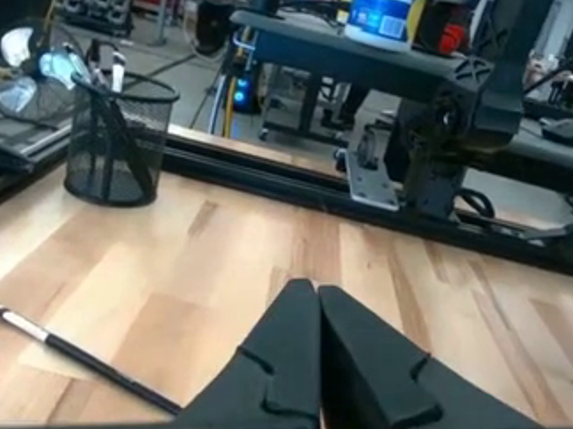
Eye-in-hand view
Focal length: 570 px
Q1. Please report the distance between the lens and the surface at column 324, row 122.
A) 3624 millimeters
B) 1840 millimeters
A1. A) 3624 millimeters

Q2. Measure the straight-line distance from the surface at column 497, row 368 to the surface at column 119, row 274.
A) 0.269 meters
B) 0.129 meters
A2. A) 0.269 meters

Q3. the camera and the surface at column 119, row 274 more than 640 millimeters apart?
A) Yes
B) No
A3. B) No

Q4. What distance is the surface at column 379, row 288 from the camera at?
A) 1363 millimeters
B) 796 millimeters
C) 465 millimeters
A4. C) 465 millimeters

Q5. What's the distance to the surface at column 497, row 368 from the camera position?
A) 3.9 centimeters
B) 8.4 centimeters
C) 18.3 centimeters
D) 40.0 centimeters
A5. D) 40.0 centimeters

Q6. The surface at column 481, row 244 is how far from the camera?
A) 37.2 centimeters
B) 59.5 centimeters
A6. B) 59.5 centimeters

